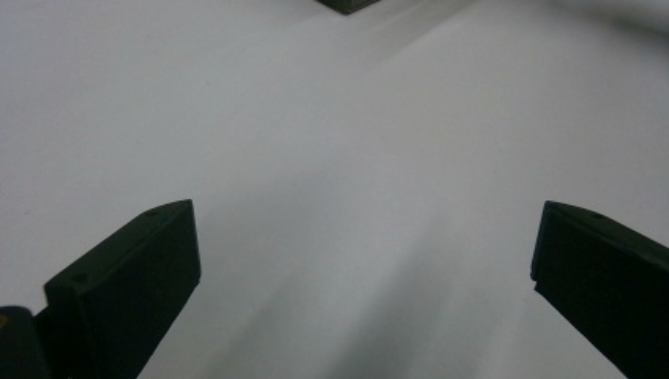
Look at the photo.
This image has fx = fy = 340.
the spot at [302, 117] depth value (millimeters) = 193
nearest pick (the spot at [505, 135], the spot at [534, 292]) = spot at [534, 292]
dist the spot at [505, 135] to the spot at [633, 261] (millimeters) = 162
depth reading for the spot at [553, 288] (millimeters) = 82
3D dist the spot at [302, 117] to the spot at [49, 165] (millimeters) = 120
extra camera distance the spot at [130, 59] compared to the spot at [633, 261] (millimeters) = 138
